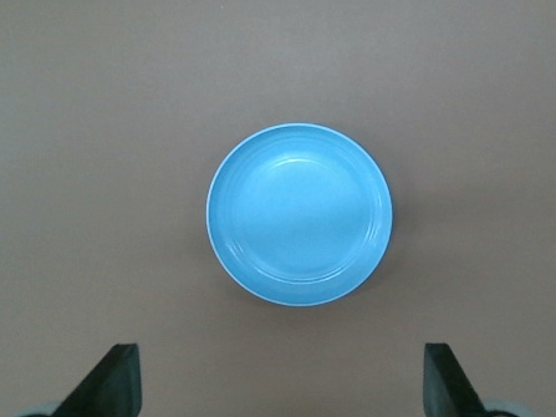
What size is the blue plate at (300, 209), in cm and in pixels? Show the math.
Real size ≈ 19.6 cm
Edges: (207, 214), (391, 214)
Size in pixels = 391 - 207 = 184 px
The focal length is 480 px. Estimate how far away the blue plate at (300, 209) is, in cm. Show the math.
Depth = focal length * real size / size in pixels = 480 * 19.6 / 184 = 51.1 cm
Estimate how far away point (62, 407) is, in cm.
11.5
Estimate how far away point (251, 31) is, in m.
0.517
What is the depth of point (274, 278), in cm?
53.0
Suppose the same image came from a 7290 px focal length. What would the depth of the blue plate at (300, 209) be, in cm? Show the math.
Depth = focal length * real size / size in pixels = 7290 * 19.6 / 184 = 776.5 cm
